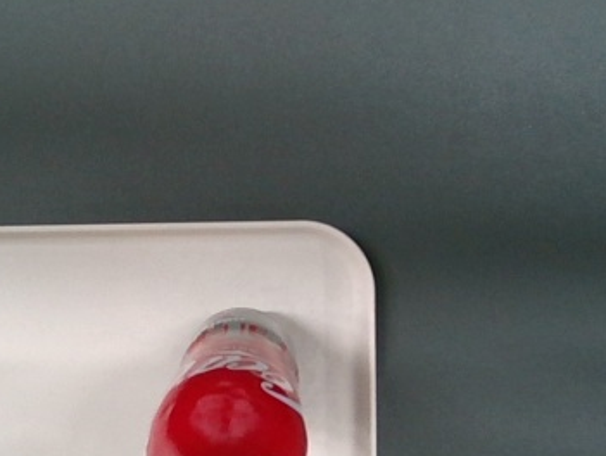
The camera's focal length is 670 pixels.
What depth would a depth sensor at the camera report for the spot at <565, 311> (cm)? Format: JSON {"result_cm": 34.2}
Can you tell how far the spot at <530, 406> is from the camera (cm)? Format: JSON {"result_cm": 33.7}
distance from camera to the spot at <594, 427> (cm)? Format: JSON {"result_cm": 33.8}
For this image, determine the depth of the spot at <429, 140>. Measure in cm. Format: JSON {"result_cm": 34.6}
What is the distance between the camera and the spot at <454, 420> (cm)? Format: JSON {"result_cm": 33.5}
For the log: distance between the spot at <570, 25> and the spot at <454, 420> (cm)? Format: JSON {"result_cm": 20.7}
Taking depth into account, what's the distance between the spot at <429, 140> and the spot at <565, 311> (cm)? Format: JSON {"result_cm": 10.9}
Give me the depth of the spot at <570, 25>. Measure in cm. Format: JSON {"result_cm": 35.4}
